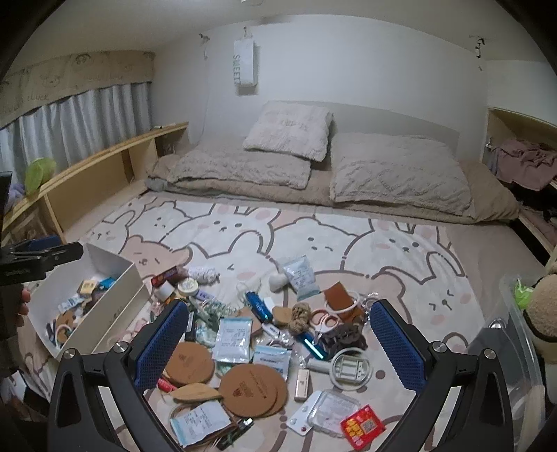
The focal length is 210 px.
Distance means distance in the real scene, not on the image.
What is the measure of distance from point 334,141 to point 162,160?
2.988ft

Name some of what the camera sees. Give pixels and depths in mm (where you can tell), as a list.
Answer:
- animal-print rug (313, 243): 640 mm
- white bag (245, 63): 835 mm
- white pouch (234, 336): 368 mm
- red packet (362, 426)
- blue tube (258, 307): 429 mm

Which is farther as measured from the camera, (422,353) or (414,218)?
(414,218)

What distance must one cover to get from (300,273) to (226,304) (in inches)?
7.25

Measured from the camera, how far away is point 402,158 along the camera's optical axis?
0.780 m

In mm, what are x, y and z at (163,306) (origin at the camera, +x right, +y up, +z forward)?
(-272, -155, 433)

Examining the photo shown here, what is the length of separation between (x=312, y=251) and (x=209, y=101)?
3.762 ft

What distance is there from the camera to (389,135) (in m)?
0.879

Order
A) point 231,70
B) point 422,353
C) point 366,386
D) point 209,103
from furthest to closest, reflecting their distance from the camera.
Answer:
point 209,103
point 231,70
point 366,386
point 422,353

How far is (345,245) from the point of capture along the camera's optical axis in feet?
2.062

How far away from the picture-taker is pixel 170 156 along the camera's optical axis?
1001 millimetres

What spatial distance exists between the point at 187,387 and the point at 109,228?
76.9cm

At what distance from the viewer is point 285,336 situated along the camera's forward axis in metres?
0.384

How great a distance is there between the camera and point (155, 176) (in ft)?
3.134

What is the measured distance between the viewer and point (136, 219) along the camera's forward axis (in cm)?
76.7

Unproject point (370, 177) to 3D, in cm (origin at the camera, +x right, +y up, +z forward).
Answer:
(35.8, 24.6, 77.5)

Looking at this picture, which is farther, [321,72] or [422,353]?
[321,72]

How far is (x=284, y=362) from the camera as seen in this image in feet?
1.056
